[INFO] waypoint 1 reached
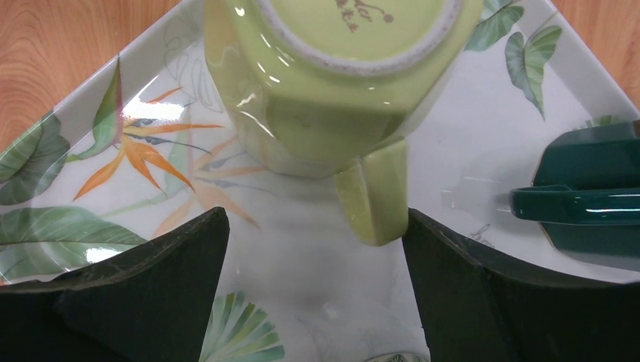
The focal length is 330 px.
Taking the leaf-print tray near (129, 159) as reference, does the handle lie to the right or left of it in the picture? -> right
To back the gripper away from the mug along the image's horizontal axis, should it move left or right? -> left
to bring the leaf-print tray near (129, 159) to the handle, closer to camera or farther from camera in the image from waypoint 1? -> closer
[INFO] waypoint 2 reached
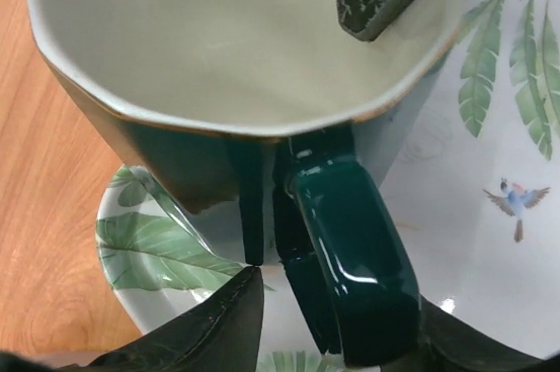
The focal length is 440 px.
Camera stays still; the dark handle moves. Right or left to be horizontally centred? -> left
